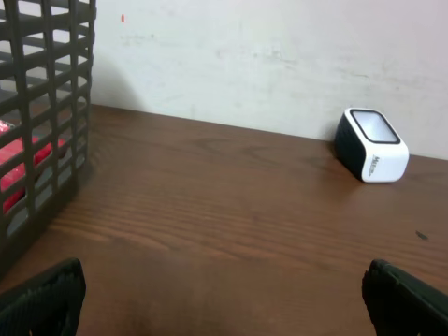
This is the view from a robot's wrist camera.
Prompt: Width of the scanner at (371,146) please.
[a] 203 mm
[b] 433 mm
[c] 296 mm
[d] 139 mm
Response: d

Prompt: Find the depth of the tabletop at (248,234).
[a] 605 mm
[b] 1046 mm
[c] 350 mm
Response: c

